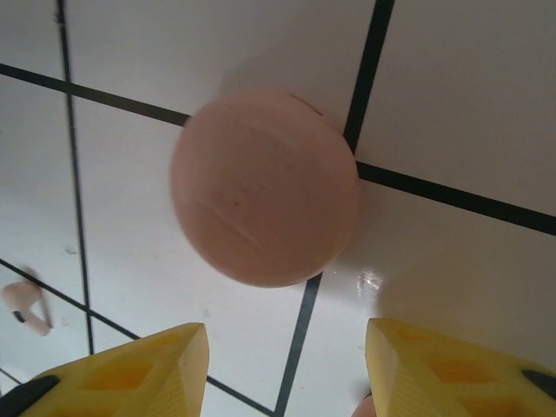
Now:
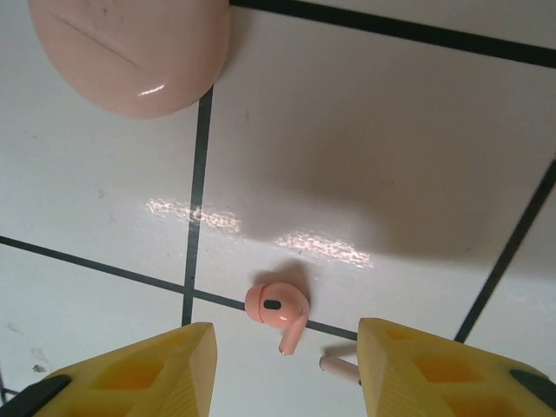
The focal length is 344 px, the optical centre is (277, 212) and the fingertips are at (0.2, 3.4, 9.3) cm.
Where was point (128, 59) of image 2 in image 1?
[251, 245]
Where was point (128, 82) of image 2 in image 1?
[247, 263]
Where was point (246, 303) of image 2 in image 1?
out of view
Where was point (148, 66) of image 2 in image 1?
[269, 254]
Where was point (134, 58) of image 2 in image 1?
[257, 246]
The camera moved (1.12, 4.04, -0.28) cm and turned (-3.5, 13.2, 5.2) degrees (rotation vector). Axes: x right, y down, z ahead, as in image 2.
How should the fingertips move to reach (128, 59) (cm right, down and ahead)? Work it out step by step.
Match in image 1: (251, 245)
Lens distortion: small
Without the rotation = (251, 245) rotated by (3.5, -13.2, -5.2) degrees = (171, 231)
Disparity in y = 231 - 59 = 172 px
Pixels from centre = 231 - 212 = 19 px
Depth = (focal length * move down - pixels from centre * move ahead) / disparity = (344 * 4.04 - 19 * (-0.28)) / 172 = (1389.76 - (-5.32)) / 172 = 1395.08 / 172 = 8.1 cm
Right of the camera = (x - centre x) * depth / focal length = (128 - 277) * 8.1 / 344 = -3.5 cm
Down from the camera = (y - centre y) * depth / focal length = (59 - 212) * 8.1 / 344 = -3.6 cm
From the fingertips = (right, down, depth) - fingertips = (-3.5, -3.6, 8.1) - (0.2, 3.4, 9.3) = (-3.7, -7.0, -1.2) cm
Between the fingers? no
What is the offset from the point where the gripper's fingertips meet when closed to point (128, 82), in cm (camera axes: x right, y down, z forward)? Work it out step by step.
Match in image 1: (247, 263)
Lens distortion: small
Without the rotation = (247, 263) rotated by (3.5, -13.2, -5.2) degrees = (169, 250)
Disparity in y = 250 - 82 = 168 px
Pixels from centre = 250 - 212 = 38 px
Depth = (focal length * move down - pixels from centre * move ahead) / disparity = (344 * 4.04 - 38 * (-0.28)) / 168 = (1389.76 - (-10.64)) / 168 = 1400.4 / 168 = 8.3 cm
Right of the camera = (x - centre x) * depth / focal length = (128 - 277) * 8.3 / 344 = -3.6 cm
Down from the camera = (y - centre y) * depth / focal length = (82 - 212) * 8.3 / 344 = -3.1 cm
From the fingertips = (right, down, depth) - fingertips = (-3.6, -3.1, 8.3) - (0.2, 3.4, 9.3) = (-3.8, -6.5, -1.0) cm
Between the fingers? no
